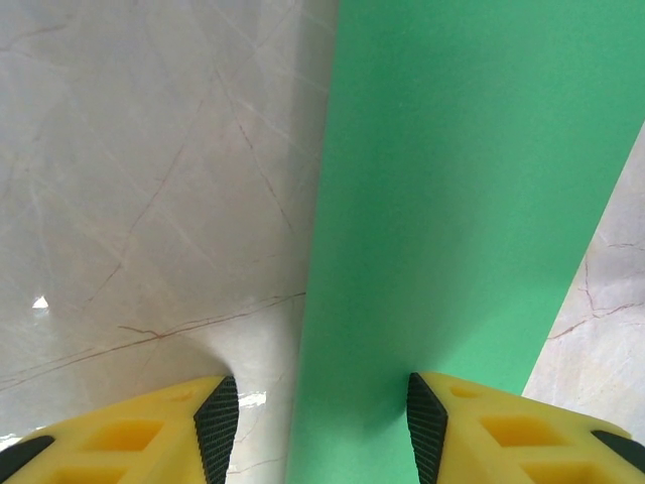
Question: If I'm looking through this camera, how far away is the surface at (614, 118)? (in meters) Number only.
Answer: 0.093

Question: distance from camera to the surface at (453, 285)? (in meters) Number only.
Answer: 0.095

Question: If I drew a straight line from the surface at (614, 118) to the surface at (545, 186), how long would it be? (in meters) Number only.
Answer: 0.023

